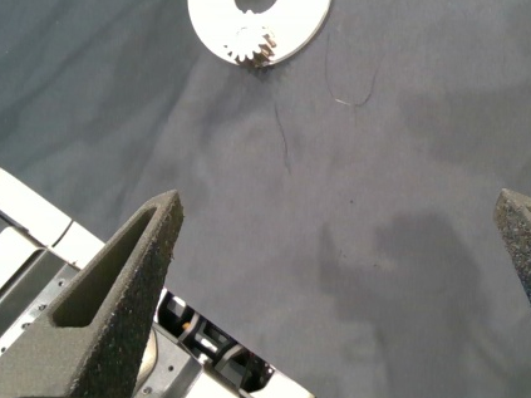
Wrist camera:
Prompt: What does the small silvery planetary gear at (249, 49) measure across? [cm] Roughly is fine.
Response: Close to 4 centimetres.

